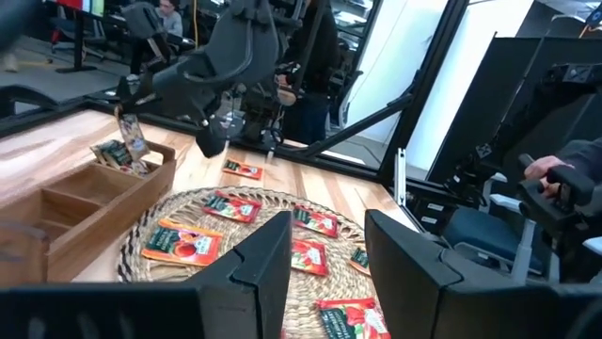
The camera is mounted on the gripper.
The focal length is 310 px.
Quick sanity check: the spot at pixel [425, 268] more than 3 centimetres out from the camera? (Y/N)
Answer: Y.
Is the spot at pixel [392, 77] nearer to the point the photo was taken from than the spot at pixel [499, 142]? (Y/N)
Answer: N.
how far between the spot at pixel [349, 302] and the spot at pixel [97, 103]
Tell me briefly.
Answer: 69.1 centimetres or so.
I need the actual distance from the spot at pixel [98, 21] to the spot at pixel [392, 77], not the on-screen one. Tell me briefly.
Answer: Roughly 341.8 centimetres.
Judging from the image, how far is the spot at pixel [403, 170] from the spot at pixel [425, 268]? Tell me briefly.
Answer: 73.5 centimetres or so.
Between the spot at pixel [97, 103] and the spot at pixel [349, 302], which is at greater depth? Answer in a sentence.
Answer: The more distant is the spot at pixel [97, 103].
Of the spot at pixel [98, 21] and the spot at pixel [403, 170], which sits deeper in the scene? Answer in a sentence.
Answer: It would be the spot at pixel [98, 21].
